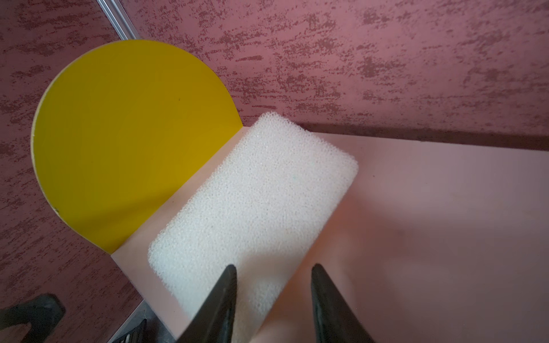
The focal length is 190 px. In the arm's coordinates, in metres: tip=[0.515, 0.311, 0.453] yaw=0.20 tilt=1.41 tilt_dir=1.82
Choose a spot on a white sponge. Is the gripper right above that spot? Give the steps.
White sponge: at (252, 219)
Spot straight below the gripper: (268, 276)
Gap right in the image: about -0.005 m
Gap up in the image: about 0.024 m
Image right, in the arm's axes = (cos(yaw), sin(yaw)) = (cos(0.20), sin(0.20)) = (0.980, 0.199)
Image up, in the arm's axes = (-sin(yaw), cos(yaw)) = (-0.199, 0.980)
Move = gap right * image right + gap up * image up = -0.005 * (0.980, 0.199) + 0.024 * (-0.199, 0.980) = (-0.010, 0.023) m
New position = tip + move = (0.515, 0.311) + (-0.010, 0.023) = (0.505, 0.334) m
Distance to move = sqrt((-0.010)^2 + 0.023^2) = 0.025 m
Lined up (within 0.02 m)? 0.025 >= 0.02, so no
